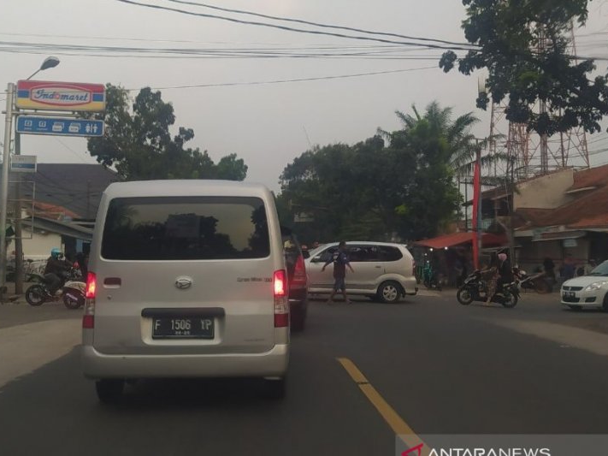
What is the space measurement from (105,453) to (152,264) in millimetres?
1780

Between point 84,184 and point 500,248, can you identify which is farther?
point 84,184

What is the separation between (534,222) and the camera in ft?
108

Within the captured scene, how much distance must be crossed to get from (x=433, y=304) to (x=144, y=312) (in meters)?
15.6

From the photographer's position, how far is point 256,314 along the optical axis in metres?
6.54

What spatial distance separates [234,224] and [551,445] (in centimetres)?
340

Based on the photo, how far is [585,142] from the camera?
39.0m

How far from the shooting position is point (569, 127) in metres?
14.6

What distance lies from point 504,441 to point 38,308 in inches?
657

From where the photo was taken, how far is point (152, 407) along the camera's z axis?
7.03 metres

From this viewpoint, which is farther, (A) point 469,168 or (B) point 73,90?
(A) point 469,168

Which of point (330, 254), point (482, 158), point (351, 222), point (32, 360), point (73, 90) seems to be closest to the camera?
point (32, 360)

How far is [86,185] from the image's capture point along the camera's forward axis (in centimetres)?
5936

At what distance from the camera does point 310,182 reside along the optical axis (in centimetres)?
5149

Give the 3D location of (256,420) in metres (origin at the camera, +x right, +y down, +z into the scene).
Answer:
(-0.45, 1.80, 6.50)

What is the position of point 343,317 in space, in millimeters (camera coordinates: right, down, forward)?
(899, 2053, 15933)

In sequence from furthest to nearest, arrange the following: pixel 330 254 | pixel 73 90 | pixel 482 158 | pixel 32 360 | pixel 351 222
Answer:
pixel 351 222, pixel 482 158, pixel 73 90, pixel 330 254, pixel 32 360

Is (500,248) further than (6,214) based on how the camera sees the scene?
Yes

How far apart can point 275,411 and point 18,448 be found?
7.76 ft

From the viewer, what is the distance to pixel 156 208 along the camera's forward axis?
6.68 meters

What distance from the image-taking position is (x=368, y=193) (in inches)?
1489

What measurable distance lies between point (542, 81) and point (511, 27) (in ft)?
4.48

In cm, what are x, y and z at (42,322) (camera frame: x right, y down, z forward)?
(-585, 212, 1547)
